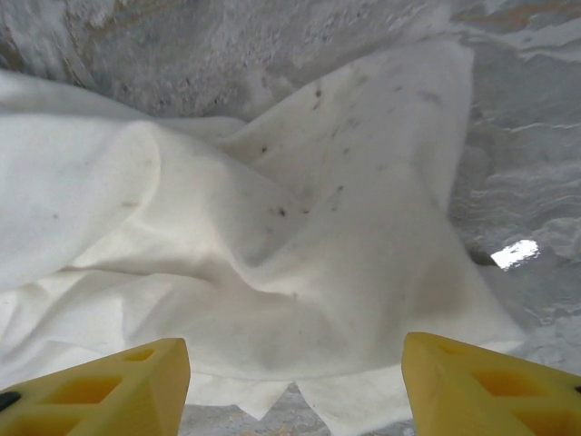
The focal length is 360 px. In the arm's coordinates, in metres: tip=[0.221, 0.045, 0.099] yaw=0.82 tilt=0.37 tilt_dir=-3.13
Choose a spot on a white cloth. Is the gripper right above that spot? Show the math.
White cloth: pixel (338, 235)
Spot straight below the gripper: (318, 305)
Offset right in the picture ≈ 0.006 m
Offset up in the picture ≈ 0.025 m
Picture right, in the arm's axes = (cos(yaw), sin(yaw)) = (cos(0.82), sin(0.82)) = (0.682, 0.731)
Picture up, in the arm's axes = (-sin(yaw), cos(yaw)) = (-0.731, 0.682)
Move = offset right × picture right + offset up × picture up = 0.006 × (0.682, 0.731) + 0.025 × (-0.731, 0.682) = (-0.014, 0.021) m
Target = tip + move = (0.221, 0.045) + (-0.014, 0.021) = (0.207, 0.066) m
Distance to move = √((-0.014)² + 0.021²) = 0.025 m
Lined up (within 0.02 m)? 0.025 ≥ 0.02, so no
